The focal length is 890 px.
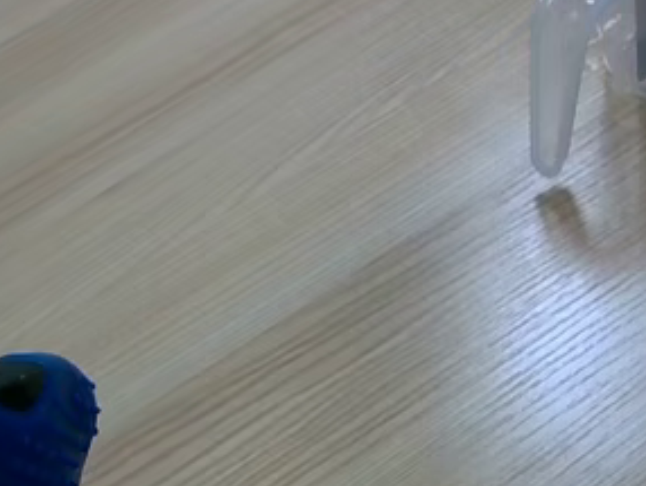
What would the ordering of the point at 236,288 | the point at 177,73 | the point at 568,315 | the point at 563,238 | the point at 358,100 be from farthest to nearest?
the point at 177,73, the point at 358,100, the point at 236,288, the point at 563,238, the point at 568,315

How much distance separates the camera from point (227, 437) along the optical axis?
1.168 ft

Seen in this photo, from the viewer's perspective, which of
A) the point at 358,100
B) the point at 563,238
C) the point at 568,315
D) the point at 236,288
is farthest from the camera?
the point at 358,100

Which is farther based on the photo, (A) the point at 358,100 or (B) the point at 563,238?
(A) the point at 358,100

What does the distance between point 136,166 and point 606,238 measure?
0.24 m

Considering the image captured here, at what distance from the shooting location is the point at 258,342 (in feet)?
1.25

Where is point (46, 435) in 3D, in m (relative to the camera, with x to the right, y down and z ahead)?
(-0.032, 0.022, 0.102)

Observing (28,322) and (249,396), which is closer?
(249,396)

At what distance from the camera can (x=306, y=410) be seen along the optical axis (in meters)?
0.35

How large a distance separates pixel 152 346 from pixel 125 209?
93mm

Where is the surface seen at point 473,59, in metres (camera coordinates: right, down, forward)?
(0.076, -0.091, 0.459)

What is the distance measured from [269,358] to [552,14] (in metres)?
0.18

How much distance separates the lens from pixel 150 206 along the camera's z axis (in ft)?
1.50

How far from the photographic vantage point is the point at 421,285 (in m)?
0.38

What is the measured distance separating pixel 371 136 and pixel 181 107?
11.7cm

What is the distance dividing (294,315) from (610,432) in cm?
14.3

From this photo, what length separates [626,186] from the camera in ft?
1.25

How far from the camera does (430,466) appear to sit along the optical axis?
32.3cm

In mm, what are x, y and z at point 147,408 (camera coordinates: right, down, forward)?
(-75, 71, 376)

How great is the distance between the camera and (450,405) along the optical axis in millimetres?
337

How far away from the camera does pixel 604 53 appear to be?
1.349 ft

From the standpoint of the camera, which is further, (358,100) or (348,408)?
(358,100)

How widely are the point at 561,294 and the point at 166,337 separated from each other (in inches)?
6.81
